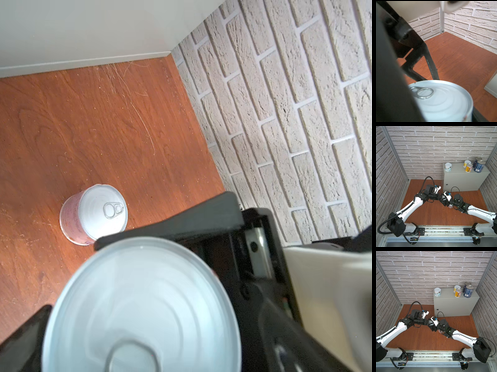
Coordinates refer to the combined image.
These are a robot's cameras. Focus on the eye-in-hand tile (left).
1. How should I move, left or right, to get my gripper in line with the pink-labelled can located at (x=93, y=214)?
left
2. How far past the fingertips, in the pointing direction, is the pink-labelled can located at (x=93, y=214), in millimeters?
173 millimeters
